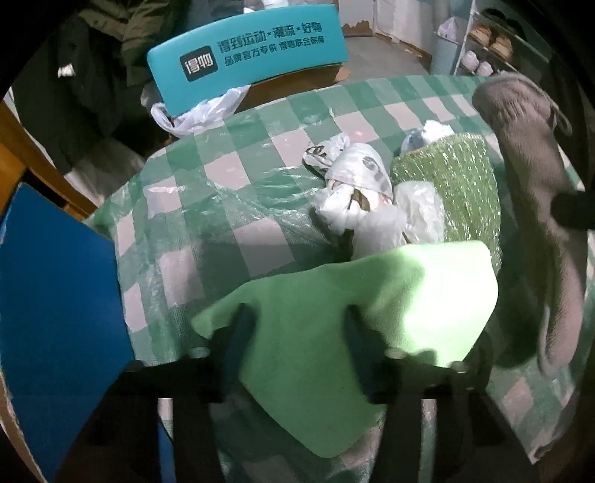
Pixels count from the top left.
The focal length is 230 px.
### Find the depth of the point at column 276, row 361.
It's 105 mm away.

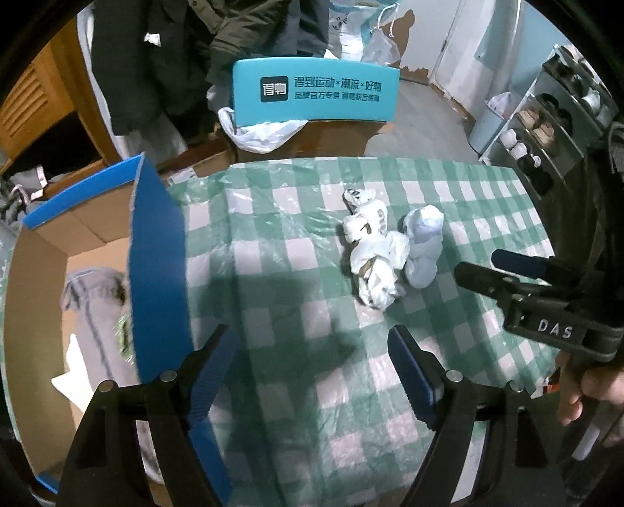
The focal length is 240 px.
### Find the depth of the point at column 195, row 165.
It's 543 mm away.

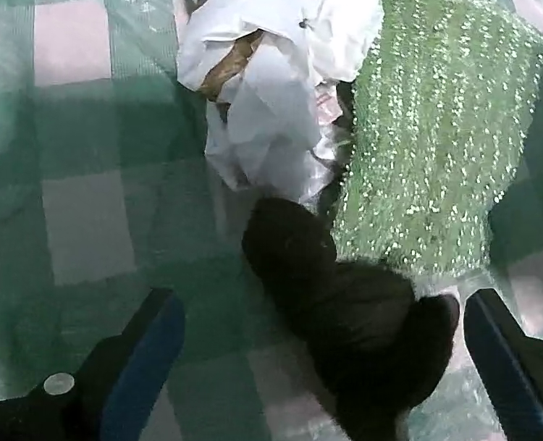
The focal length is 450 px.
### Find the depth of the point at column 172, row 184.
It's 150 mm away.

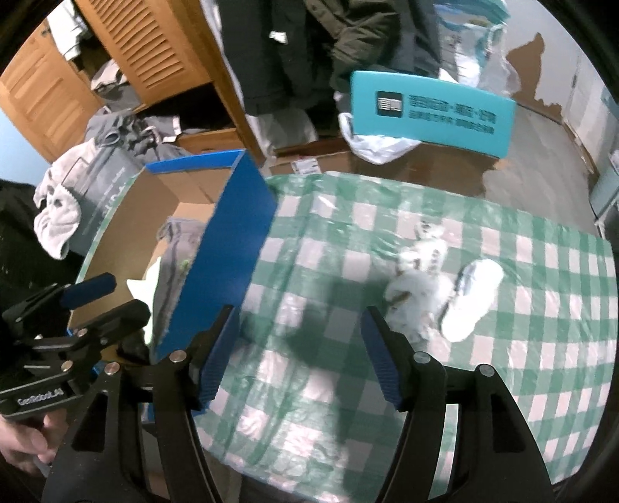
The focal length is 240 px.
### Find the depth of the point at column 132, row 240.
It's 331 mm away.

